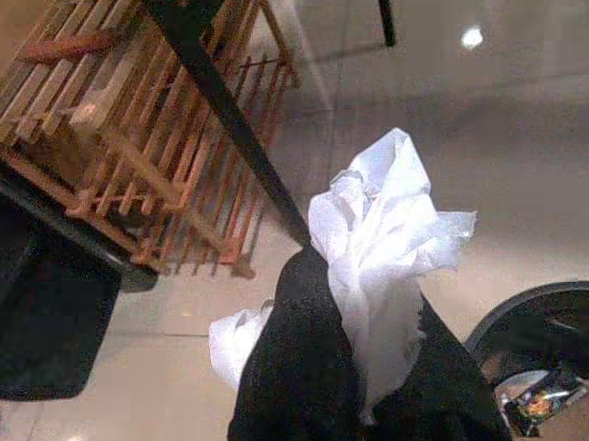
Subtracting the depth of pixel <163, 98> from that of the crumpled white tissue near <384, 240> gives -631 mm.
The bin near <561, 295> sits 424 mm from the camera.
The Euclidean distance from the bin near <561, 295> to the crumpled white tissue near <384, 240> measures 441 mm.
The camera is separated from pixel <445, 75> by 943 mm.
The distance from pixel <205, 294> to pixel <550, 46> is 878 mm.
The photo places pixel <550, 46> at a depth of 899 mm.
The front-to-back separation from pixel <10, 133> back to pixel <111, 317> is 315 mm.
